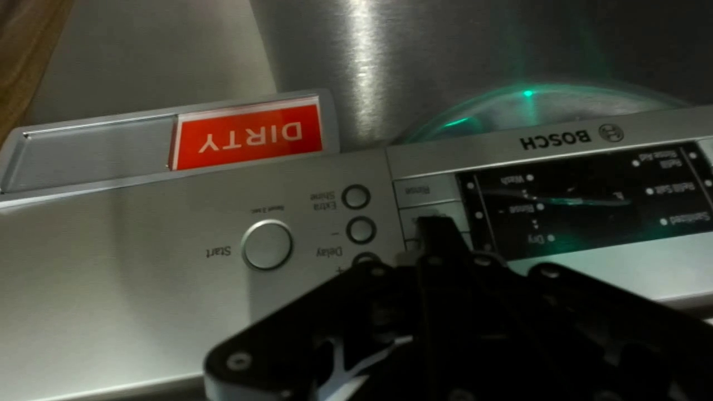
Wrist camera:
What's the camera's distance to the Rinse button @ (x=426, y=190)? Measure in cm. Answer in JSON.
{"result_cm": 18.7}
Okay, the red DIRTY sign @ (x=248, y=136) versus the dark display @ (x=590, y=200): which one's closer to the camera? Answer in JSON.
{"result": "dark display"}
For a 5.5 centimeters opening, is the round Start button @ (x=267, y=245) narrow enough? Answer in JSON.
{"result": true}
How far off is the round Start button @ (x=267, y=245) from whoever took this picture? Measure in cm. Answer in JSON.
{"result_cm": 17.8}
